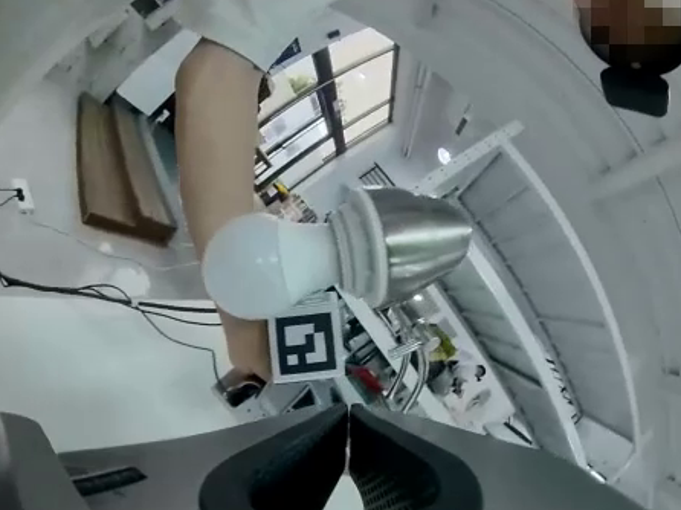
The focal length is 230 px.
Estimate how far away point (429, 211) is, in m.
0.096
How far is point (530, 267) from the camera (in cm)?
103.0
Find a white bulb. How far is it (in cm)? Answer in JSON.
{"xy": [264, 263], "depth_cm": 8.7}
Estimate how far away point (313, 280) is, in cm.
9.7
